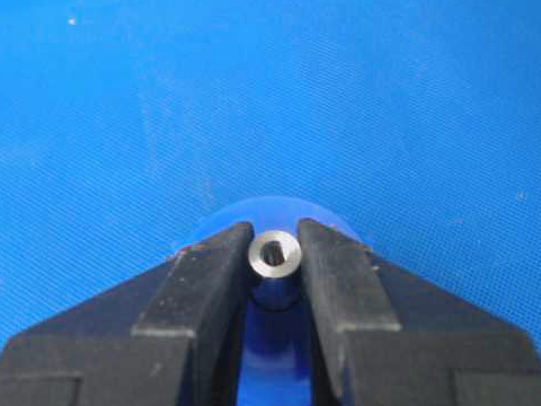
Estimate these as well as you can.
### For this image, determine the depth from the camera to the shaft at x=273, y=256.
156 mm

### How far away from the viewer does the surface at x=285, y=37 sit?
266 mm

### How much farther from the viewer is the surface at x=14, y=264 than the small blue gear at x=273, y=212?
38 mm

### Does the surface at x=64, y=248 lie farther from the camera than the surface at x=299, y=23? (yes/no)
no

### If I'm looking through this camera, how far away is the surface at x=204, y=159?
236 mm

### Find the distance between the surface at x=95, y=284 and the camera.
213 mm

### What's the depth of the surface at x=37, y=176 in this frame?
234 mm

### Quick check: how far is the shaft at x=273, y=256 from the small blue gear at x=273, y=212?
25 mm

